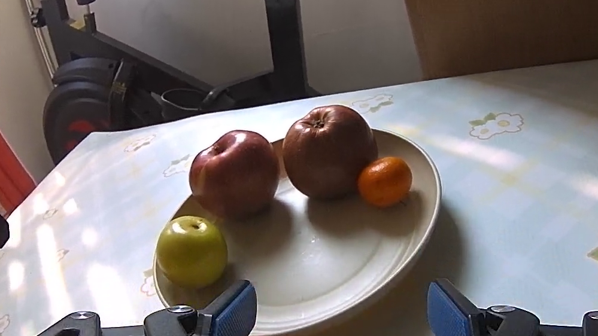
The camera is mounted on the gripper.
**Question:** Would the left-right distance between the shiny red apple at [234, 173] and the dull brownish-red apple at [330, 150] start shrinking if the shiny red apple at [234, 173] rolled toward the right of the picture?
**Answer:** Yes.

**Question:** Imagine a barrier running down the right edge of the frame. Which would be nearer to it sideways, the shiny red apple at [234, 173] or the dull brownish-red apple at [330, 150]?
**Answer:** The dull brownish-red apple.

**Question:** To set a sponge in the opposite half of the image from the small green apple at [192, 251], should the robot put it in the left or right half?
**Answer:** Right.

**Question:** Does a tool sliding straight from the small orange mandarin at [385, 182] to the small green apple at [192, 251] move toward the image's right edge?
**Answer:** No.

